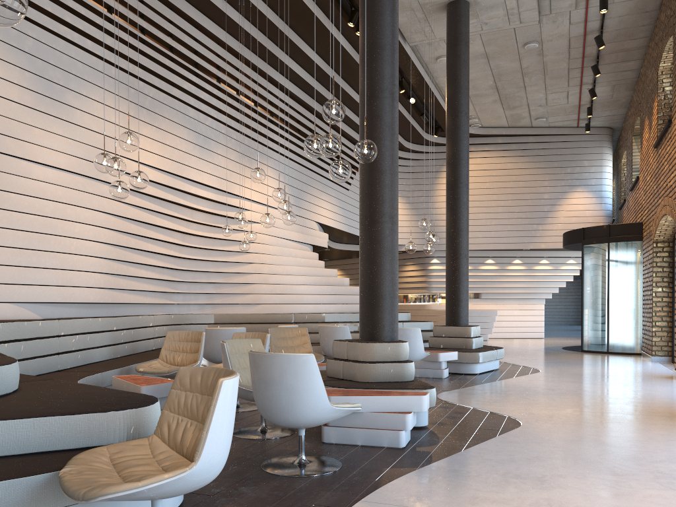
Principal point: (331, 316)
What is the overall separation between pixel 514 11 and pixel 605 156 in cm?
831

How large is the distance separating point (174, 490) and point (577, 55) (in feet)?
41.6

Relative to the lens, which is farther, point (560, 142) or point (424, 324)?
point (560, 142)

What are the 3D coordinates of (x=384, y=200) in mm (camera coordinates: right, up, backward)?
(495, 1079, -5410)

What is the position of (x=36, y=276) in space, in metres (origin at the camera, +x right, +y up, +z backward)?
(-3.03, 0.41, -5.98)

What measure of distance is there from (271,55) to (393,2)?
5266 mm

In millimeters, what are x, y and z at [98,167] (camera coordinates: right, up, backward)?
(-1891, 1209, -4720)

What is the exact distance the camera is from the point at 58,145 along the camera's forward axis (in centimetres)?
623

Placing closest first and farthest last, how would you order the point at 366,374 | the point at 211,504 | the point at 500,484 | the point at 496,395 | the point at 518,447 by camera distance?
the point at 211,504
the point at 500,484
the point at 518,447
the point at 366,374
the point at 496,395

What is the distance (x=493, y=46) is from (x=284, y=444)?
10.1 metres

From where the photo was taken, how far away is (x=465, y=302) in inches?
376

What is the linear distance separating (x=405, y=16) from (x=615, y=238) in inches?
251

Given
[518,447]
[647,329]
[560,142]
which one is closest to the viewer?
[518,447]

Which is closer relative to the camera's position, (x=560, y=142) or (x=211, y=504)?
(x=211, y=504)

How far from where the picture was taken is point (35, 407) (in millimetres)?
2799

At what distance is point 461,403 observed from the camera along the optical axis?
20.3ft

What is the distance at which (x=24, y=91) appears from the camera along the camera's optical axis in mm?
5847

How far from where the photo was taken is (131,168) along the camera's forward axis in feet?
24.0

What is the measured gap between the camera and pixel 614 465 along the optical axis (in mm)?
3797

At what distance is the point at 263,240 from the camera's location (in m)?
10.5

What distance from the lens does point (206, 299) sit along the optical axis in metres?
9.98

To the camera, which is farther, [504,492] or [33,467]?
[504,492]

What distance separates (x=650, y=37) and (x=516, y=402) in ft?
29.1
